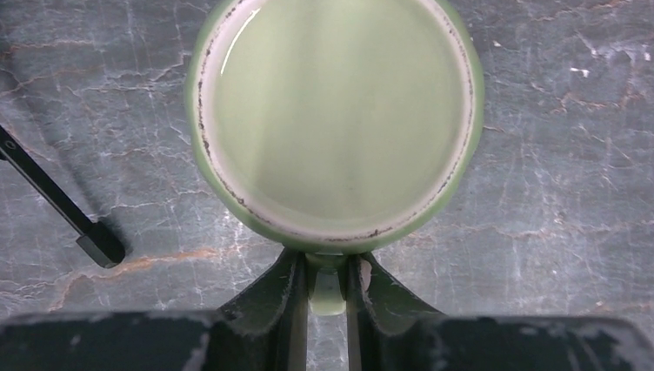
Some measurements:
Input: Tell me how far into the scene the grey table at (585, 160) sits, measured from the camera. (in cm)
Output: 19cm
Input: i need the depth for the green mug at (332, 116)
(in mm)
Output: 94mm
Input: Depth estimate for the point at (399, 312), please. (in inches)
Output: 3in
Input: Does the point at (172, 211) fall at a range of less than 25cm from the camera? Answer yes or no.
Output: yes
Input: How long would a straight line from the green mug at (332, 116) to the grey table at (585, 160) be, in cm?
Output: 16cm
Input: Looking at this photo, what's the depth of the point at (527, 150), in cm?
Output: 19cm
